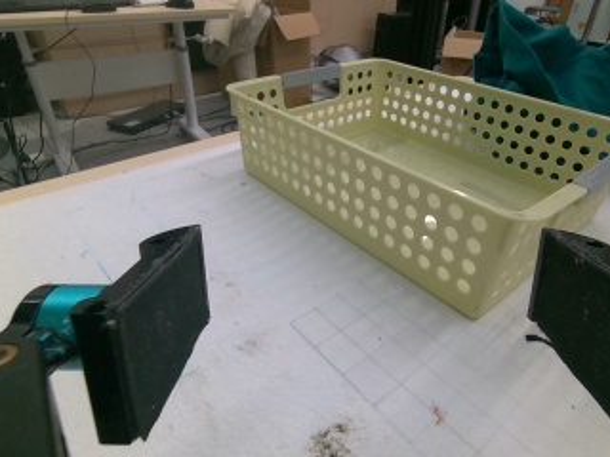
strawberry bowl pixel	Not found.
